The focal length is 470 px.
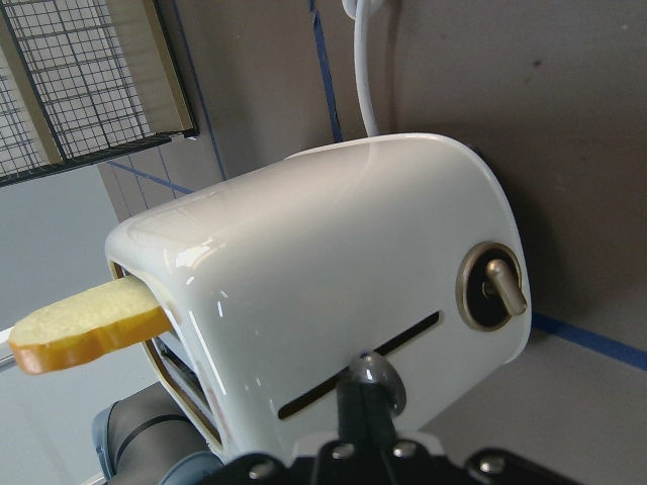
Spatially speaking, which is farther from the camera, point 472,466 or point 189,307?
point 189,307

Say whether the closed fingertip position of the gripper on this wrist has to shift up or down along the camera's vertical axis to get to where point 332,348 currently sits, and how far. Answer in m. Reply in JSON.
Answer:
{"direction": "up", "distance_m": 0.020}

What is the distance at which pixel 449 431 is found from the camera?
358mm

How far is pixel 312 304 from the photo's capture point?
17.0 cm

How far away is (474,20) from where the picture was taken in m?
0.212

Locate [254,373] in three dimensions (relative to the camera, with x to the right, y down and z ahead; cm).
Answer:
(-2.4, 4.5, 16.1)

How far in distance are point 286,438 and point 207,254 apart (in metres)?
0.071

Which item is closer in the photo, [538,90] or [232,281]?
[232,281]

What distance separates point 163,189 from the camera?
806 mm

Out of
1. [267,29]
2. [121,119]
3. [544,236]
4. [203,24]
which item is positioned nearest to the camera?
[544,236]

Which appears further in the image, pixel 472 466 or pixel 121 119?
pixel 121 119

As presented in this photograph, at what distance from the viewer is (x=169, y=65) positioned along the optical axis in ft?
1.720

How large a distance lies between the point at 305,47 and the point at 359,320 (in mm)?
221

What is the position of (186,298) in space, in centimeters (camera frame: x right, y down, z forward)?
(-5.0, 2.0, 16.8)

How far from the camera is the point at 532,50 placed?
19.5cm

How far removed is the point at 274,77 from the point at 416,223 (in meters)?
0.229

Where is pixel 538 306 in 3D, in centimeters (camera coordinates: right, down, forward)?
(11.0, 3.3, 24.4)

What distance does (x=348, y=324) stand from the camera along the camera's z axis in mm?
173

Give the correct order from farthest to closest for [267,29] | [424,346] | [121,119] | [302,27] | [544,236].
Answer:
[121,119] → [267,29] → [302,27] → [544,236] → [424,346]

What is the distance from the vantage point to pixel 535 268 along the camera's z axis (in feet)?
0.775

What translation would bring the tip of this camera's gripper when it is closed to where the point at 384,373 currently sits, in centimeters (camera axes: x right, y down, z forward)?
(0.9, -1.1, 0.6)

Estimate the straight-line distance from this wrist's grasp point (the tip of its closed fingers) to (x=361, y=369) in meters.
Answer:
0.015

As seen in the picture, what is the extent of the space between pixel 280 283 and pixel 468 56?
142mm

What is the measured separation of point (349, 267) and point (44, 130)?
1.436ft

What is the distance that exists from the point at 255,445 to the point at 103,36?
649 mm

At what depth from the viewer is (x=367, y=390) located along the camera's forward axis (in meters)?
0.150

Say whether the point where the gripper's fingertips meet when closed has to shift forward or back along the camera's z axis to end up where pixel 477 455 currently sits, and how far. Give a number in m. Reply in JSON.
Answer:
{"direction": "back", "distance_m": 0.050}
